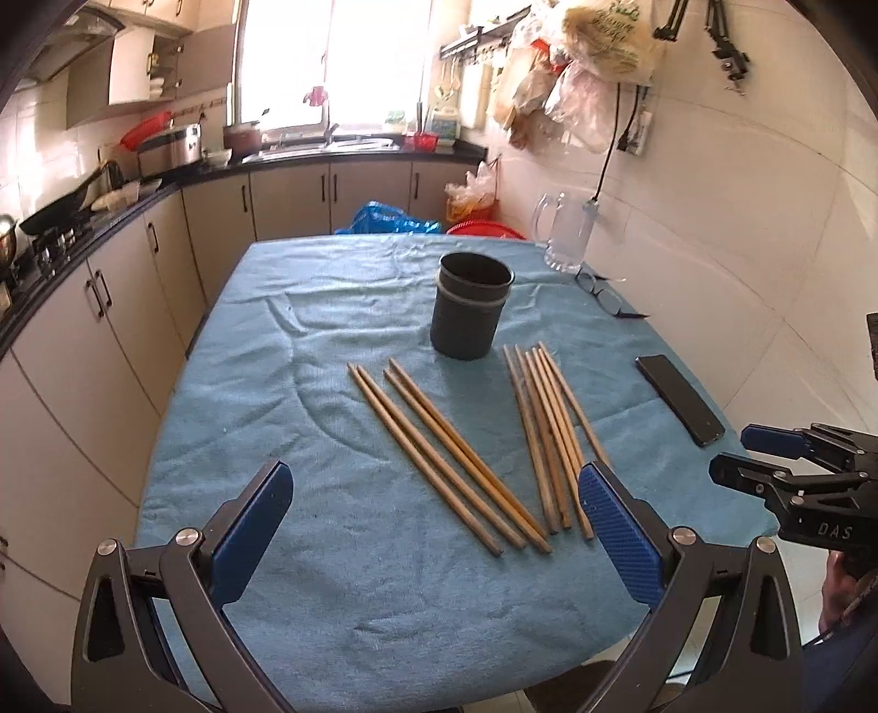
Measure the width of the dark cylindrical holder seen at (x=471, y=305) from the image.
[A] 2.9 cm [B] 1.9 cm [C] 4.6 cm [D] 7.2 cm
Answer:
D
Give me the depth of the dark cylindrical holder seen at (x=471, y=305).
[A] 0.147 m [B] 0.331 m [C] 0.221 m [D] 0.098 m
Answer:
B
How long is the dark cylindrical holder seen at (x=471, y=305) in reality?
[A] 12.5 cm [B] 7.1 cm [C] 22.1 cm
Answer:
A
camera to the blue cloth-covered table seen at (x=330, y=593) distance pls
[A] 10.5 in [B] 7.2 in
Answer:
B
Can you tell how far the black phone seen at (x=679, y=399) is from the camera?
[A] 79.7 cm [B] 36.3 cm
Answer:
B
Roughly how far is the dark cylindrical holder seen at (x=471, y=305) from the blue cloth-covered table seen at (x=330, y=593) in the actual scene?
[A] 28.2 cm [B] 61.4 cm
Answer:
A
